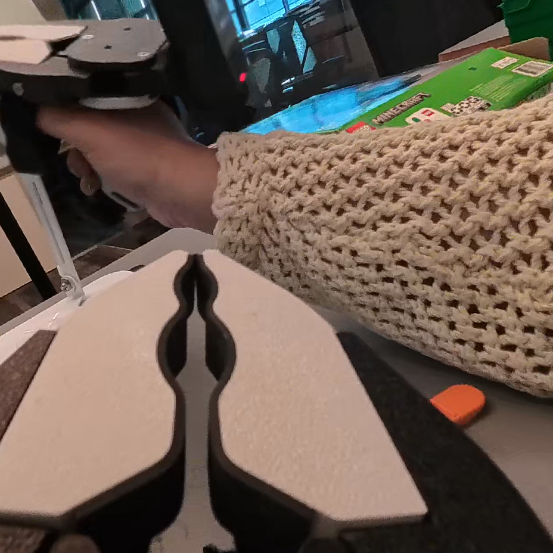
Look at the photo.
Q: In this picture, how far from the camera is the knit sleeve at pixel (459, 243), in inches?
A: 7.7 inches, roughly.
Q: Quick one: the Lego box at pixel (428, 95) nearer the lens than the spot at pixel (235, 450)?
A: no
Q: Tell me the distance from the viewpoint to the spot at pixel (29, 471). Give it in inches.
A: 2.5 inches from the camera.
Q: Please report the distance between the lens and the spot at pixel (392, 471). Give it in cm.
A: Looks like 7.3 centimetres.
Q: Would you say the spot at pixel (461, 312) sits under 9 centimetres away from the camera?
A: no
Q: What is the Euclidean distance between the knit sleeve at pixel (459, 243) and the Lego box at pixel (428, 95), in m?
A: It comes to 0.307 metres.
